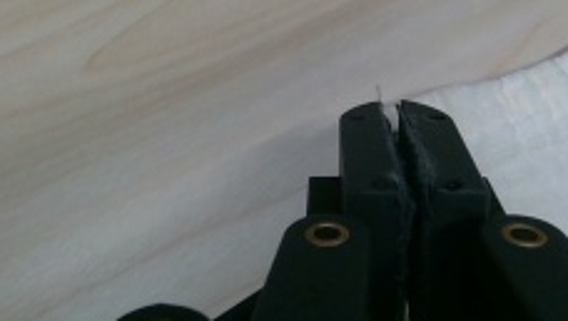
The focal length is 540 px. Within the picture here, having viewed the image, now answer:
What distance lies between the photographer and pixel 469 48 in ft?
0.448

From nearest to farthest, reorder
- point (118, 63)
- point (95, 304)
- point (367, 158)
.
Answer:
point (367, 158) < point (95, 304) < point (118, 63)

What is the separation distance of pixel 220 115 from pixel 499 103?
6.9 cm

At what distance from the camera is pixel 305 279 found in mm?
66

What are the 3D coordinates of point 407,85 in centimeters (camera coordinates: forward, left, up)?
(13.3, -3.1, 1.9)

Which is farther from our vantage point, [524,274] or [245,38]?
[245,38]

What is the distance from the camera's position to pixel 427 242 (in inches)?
3.10

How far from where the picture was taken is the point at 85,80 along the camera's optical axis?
13.5 centimetres

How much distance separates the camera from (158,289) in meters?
0.116

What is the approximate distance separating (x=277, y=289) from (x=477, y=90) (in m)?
0.089

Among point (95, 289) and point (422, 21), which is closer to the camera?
point (95, 289)

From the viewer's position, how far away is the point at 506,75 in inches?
5.23

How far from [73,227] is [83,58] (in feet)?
0.140

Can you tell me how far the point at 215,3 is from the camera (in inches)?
5.62

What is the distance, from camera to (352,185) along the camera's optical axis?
0.265ft

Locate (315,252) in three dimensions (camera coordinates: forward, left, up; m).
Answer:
(0.071, -0.004, -0.012)

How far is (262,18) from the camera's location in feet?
0.462

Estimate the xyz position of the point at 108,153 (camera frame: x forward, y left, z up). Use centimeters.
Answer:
(12.8, 3.9, 0.2)

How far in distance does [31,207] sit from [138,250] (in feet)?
0.084

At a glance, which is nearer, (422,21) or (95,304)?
(95,304)

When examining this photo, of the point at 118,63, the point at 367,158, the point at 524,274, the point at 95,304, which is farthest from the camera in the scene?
the point at 118,63

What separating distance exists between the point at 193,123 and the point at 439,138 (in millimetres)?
62

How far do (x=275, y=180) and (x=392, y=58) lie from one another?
4.4 cm
